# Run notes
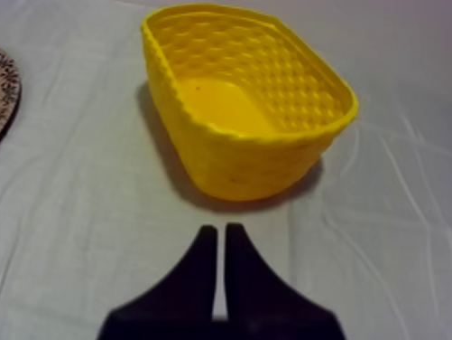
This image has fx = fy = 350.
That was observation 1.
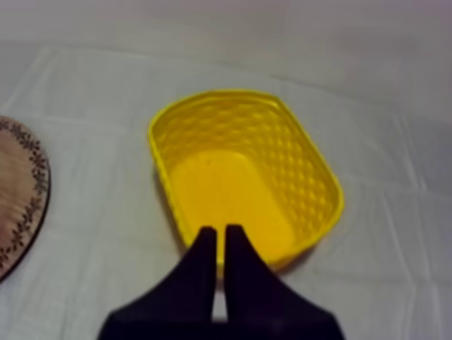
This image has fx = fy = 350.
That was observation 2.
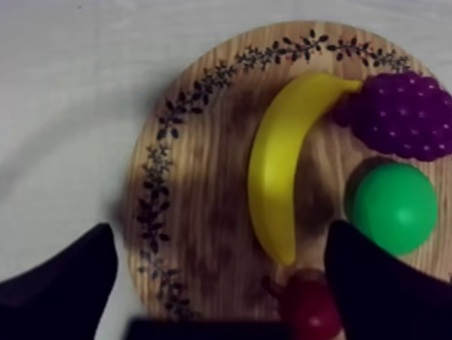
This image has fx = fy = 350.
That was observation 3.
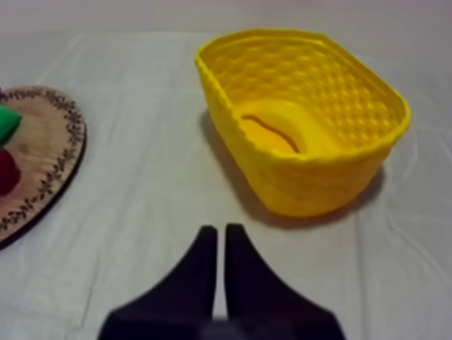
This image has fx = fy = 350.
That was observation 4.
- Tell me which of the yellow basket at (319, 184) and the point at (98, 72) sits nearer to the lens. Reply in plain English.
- The nearer to the camera, of the yellow basket at (319, 184) and the point at (98, 72), is the yellow basket at (319, 184).
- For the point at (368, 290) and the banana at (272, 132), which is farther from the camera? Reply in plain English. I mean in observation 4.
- Between the point at (368, 290) and the banana at (272, 132), the object deeper in the scene is the banana at (272, 132).
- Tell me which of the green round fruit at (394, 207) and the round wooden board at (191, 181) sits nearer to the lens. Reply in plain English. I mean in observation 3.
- Between the green round fruit at (394, 207) and the round wooden board at (191, 181), the one that comes first in depth is the green round fruit.
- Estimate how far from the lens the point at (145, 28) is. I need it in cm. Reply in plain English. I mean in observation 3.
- The estimated depth of the point at (145, 28) from the camera is 25.4 centimeters.
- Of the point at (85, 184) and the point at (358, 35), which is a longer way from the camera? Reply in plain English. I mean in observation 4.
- Of the point at (85, 184) and the point at (358, 35), the one with the larger depth is the point at (358, 35).
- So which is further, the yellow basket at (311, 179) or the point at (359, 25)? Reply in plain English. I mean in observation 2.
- Measured from the camera, the farther of the yellow basket at (311, 179) and the point at (359, 25) is the point at (359, 25).
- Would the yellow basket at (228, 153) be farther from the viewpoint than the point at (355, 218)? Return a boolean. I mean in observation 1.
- false
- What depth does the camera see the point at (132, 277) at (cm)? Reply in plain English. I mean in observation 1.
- From the lens, the point at (132, 277) is about 25.7 centimeters away.
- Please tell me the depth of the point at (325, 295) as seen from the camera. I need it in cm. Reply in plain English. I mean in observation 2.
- The depth of the point at (325, 295) is 39.3 centimeters.
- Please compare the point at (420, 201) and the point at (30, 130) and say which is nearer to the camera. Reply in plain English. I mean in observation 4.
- In the depth comparison of the point at (420, 201) and the point at (30, 130), the closer one is the point at (420, 201).
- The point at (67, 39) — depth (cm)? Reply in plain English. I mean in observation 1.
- The image puts the point at (67, 39) at a depth of 44.7 centimeters.
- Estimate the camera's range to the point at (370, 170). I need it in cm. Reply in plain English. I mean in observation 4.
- From the lens, the point at (370, 170) is about 29.2 centimeters away.
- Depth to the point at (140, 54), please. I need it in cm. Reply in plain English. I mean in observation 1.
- In camera coordinates, the point at (140, 54) has a depth of 45.8 centimeters.
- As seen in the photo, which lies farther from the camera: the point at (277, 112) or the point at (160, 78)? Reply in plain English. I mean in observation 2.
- Of the pair the point at (277, 112) and the point at (160, 78), the one farther out is the point at (160, 78).
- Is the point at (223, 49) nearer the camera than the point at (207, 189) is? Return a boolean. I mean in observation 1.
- false
